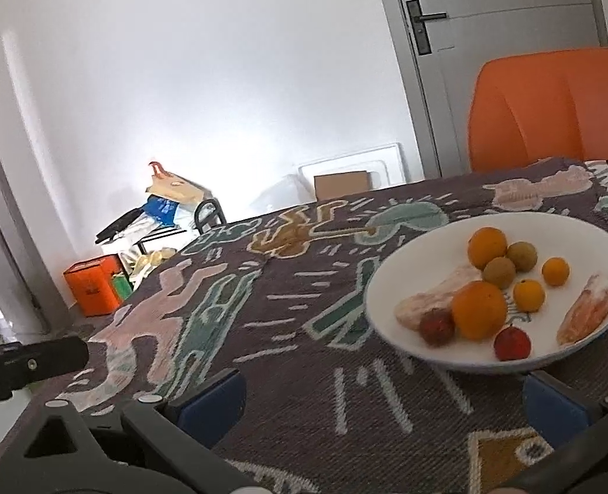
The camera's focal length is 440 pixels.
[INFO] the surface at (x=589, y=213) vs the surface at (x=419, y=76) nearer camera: the surface at (x=589, y=213)
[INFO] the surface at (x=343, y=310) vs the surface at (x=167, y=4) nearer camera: the surface at (x=343, y=310)
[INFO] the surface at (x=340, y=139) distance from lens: 187 centimetres
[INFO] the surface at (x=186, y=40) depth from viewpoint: 186 centimetres
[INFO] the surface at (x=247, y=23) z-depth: 175 centimetres
